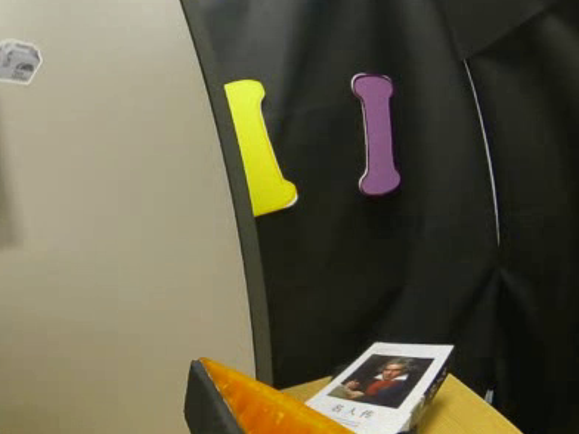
[INFO] straight-line distance the surface at column 284, row 418 to the surface at column 242, row 30 (cm): 108.0
[INFO] the surface at column 284, row 418 depth from viewpoint (cm): 12.1
[INFO] the surface at column 457, row 81 / the surface at column 288, row 99 distance (cm): 46.9
[INFO] distance from camera to the surface at column 288, row 99 (cm): 108.7
[INFO] the surface at column 359, row 36–the surface at column 346, row 167 distance (cm): 36.0
[INFO] the surface at column 242, row 30 camera depth (cm): 105.4
